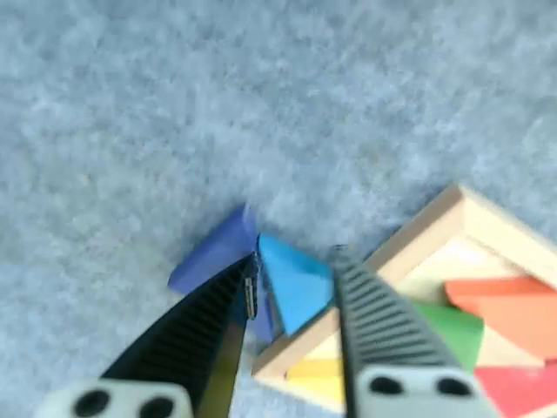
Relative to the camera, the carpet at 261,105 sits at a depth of ten centimetres.
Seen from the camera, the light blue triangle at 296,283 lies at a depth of thirteen centimetres.
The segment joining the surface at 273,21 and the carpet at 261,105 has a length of two centimetres.
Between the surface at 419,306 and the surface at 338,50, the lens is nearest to the surface at 338,50.
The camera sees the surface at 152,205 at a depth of thirteen centimetres.
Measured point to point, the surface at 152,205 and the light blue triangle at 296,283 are five centimetres apart.
